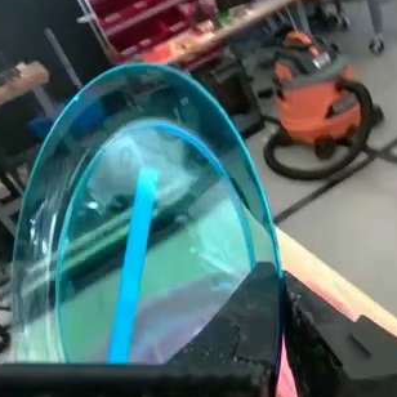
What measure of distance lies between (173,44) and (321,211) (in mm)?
1742

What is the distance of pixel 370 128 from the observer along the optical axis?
1.898 meters

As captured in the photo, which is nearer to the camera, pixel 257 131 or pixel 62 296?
pixel 62 296

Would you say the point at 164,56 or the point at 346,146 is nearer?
the point at 346,146

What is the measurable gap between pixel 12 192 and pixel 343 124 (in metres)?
2.074

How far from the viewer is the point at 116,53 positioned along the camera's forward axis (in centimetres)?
371.9

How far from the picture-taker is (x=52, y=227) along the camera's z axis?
18.8cm

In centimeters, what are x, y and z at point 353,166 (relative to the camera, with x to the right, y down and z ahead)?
(74.3, -15.0, 193.2)

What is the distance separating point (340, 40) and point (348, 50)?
29.6 cm

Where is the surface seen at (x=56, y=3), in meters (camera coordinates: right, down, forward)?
(-1.247, -1.721, 3.778)

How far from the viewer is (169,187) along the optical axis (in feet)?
0.510

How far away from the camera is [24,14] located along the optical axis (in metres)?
3.740

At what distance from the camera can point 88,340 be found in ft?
0.561

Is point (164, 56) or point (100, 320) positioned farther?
point (164, 56)

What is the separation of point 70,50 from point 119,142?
4164 millimetres

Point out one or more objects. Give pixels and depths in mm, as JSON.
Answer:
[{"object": "cyan plate", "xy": [141, 243], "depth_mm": 158}]

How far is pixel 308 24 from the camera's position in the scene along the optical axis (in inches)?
131.88

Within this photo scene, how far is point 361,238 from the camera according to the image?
155.3 cm
